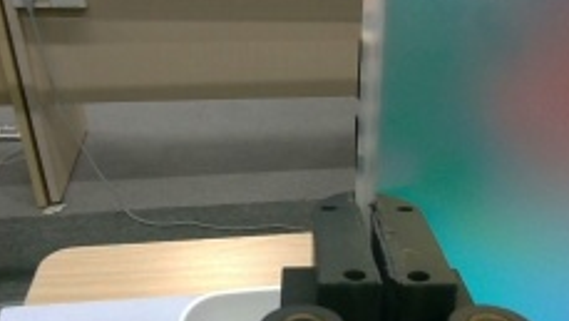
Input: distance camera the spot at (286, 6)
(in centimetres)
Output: 162.2 cm
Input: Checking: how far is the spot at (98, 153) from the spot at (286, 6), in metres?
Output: 0.975 m
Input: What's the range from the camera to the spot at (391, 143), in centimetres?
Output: 13.2 cm
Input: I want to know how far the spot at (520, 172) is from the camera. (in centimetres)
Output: 13.2 cm
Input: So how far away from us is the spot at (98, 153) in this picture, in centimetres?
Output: 212.2 cm
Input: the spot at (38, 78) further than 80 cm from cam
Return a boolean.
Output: true
